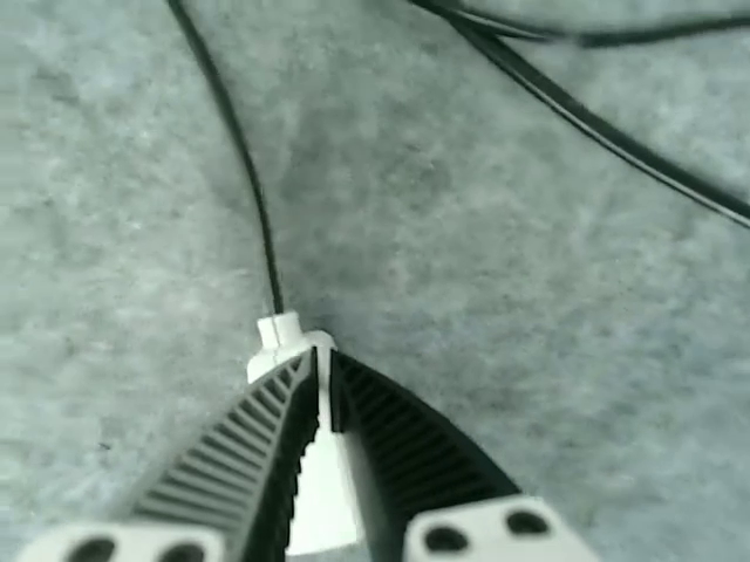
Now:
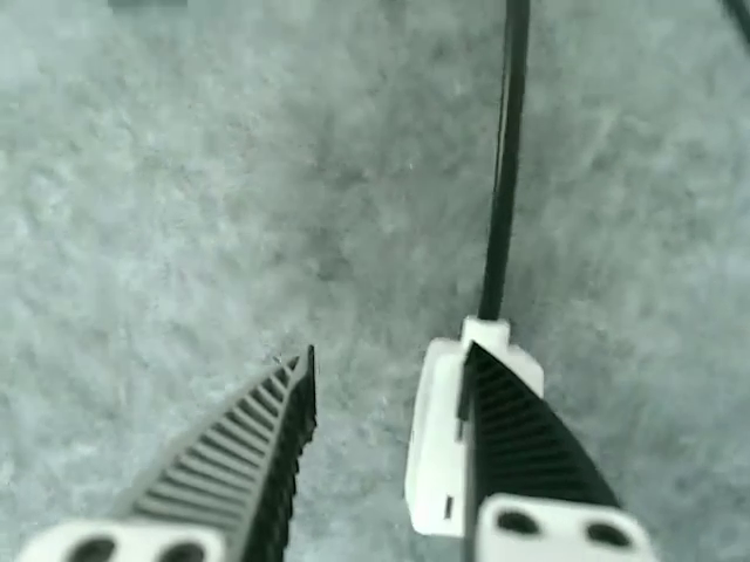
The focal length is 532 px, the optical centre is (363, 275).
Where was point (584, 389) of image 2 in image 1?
[398, 366]
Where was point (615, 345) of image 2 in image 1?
[410, 320]
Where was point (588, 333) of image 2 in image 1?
[377, 313]
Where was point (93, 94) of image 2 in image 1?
out of view
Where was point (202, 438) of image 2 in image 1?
on the gripper
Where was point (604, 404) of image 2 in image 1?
[424, 375]
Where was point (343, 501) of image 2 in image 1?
hidden
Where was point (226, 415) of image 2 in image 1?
on the gripper
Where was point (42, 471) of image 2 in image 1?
out of view
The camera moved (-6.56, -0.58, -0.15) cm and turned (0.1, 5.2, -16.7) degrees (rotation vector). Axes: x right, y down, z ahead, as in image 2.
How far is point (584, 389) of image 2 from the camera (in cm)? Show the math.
In image 1: (398, 366)
Lens distortion: small
Without the rotation = (398, 366) rotated by (-0.1, -5.2, 16.7) degrees = (323, 366)
Parallax in x = 323 − 584 = -261 px
Pixels from centre = 323 − 363 = -40 px
Depth = (focal length × move right − pixels from centre × move ahead) ÷ parallax = (532 × (-6.56) − (-40) × (-0.15)) ÷ (-261) = (-3489.92 − 6) ÷ (-261) = -3495.92 ÷ (-261) = 13.4 cm
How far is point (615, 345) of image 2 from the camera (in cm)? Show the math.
In image 1: (410, 320)
Lens distortion: small
Without the rotation = (410, 320) rotated by (-0.1, -5.2, 16.7) degrees = (347, 325)
Parallax in x = 347 − 615 = -268 px
Pixels from centre = 347 − 363 = -16 px
Depth = (focal length × move right − pixels from centre × move ahead) ÷ parallax = (532 × (-6.56) − (-16) × (-0.15)) ÷ (-268) = (-3489.92 − 2.4) ÷ (-268) = -3492.32 ÷ (-268) = 13.0 cm
